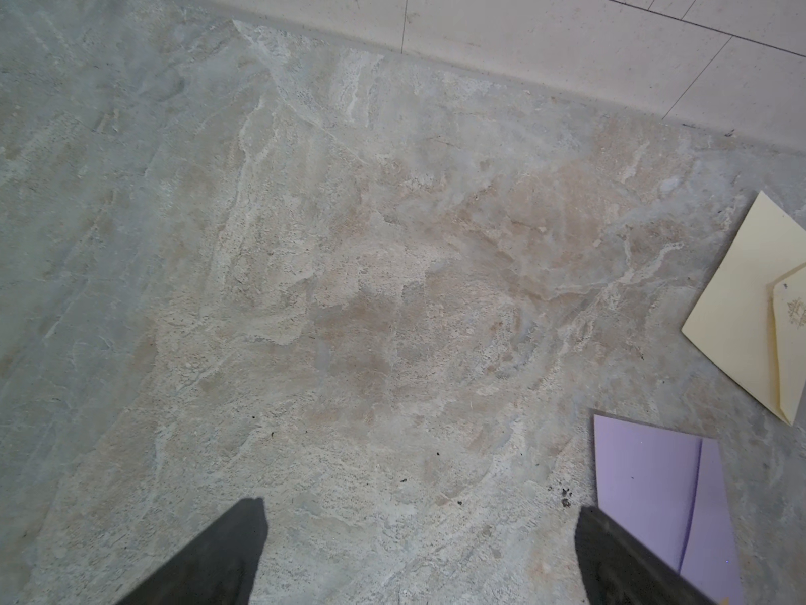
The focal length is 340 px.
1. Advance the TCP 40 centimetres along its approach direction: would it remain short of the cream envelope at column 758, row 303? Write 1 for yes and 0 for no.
0
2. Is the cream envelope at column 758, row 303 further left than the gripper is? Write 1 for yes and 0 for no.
0
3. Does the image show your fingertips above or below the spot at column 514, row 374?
below
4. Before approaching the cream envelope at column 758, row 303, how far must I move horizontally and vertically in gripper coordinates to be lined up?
32.7 centimetres right, 4.1 centimetres down
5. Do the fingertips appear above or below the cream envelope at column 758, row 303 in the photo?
below
